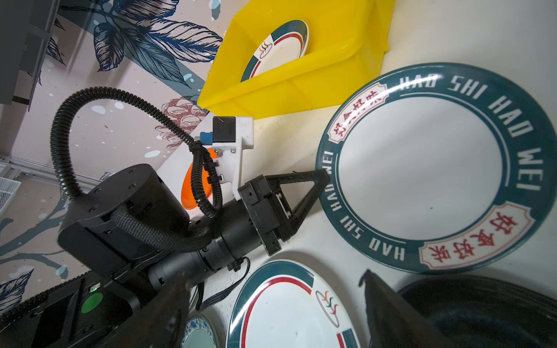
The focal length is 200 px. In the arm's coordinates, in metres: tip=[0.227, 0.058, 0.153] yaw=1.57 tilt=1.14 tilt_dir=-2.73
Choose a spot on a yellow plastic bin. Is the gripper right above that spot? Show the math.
Yellow plastic bin: pixel (316, 81)
Spot straight below the gripper: (375, 288)
Error right in the image ≈ -0.005 m
Error up in the image ≈ 0.227 m
Image right, in the arm's axes = (cos(yaw), sin(yaw)) = (cos(1.57), sin(1.57)) = (0.001, 1.000)
Image up, in the arm's axes = (-sin(yaw), cos(yaw)) = (-1.000, 0.001)
Move = error right * image right + error up * image up = -0.005 * (0.001, 1.000) + 0.227 * (-1.000, 0.001) = (-0.227, -0.005) m
Target = tip + move = (0.227, 0.058) + (-0.227, -0.005) = (0.000, 0.053) m
Distance to move = sqrt((-0.227)^2 + (-0.005)^2) = 0.227 m
Lined up (within 0.02 m)? 0.227 >= 0.02, so no
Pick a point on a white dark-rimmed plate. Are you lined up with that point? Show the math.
White dark-rimmed plate: pixel (289, 311)
Spot straight below the gripper: (375, 288)
Error right in the image ≈ -0.105 m
Error up in the image ≈ -0.022 m
Image right, in the arm's axes = (cos(yaw), sin(yaw)) = (cos(1.57), sin(1.57)) = (0.001, 1.000)
Image up, in the arm's axes = (-sin(yaw), cos(yaw)) = (-1.000, 0.001)
Move = error right * image right + error up * image up = -0.105 * (0.001, 1.000) + (-0.022) * (-1.000, 0.001) = (0.022, -0.105) m
Target = tip + move = (0.227, 0.058) + (0.022, -0.105) = (0.249, -0.047) m
Distance to move = sqrt(0.022^2 + (-0.105)^2) = 0.107 m
Lined up (within 0.02 m)? 0.107 >= 0.02, so no
